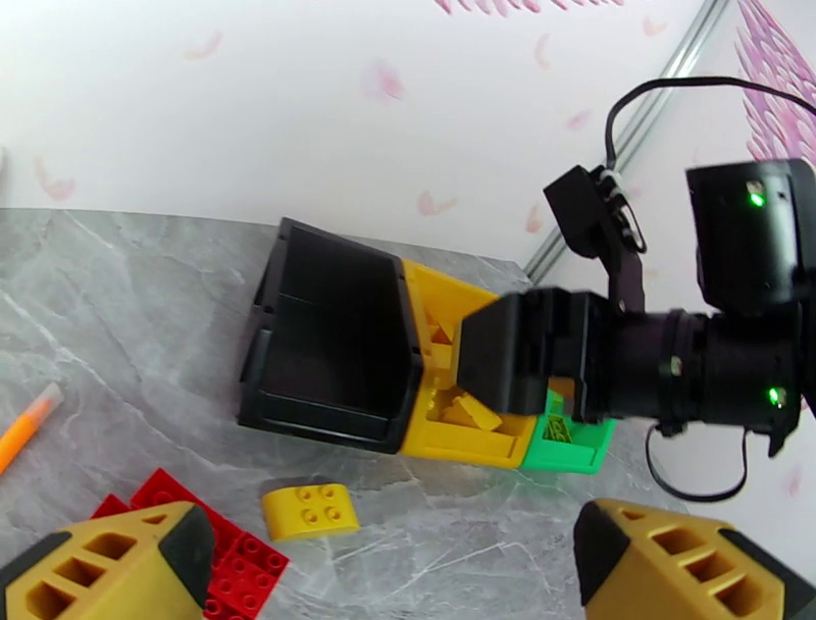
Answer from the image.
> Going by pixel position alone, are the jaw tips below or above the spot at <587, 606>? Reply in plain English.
In the photo, the jaw tips are above the spot at <587, 606>.
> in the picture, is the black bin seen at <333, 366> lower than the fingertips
No.
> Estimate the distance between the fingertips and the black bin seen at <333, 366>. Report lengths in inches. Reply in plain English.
Distance is 11.4 inches.
